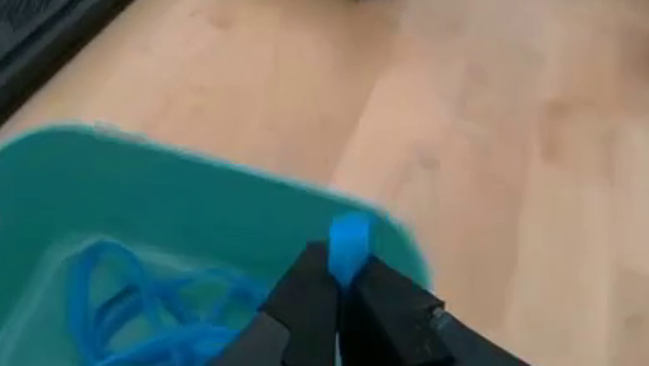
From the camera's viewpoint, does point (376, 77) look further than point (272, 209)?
Yes

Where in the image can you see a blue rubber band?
(350, 242)

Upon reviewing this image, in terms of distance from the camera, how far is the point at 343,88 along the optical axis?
30.9cm

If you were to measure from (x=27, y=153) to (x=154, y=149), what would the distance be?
0.045 metres

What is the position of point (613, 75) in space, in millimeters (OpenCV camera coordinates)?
(187, -70, 362)

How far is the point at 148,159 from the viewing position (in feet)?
0.622

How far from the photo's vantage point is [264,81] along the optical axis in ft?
0.989

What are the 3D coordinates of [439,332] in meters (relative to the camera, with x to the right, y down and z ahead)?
(0.015, 0.019, 0.070)

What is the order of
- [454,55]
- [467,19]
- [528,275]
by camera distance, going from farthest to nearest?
[467,19] → [454,55] → [528,275]

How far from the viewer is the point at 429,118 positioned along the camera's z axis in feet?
1.007

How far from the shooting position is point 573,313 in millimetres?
248

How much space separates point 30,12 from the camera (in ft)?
2.267

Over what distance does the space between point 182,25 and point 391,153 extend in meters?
0.148

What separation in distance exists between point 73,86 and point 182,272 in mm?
127

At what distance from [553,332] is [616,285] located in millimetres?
47

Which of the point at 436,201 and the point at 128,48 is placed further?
the point at 128,48

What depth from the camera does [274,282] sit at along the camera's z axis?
22.0 cm

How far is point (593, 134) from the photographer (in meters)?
0.322

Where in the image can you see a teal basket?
(67, 234)
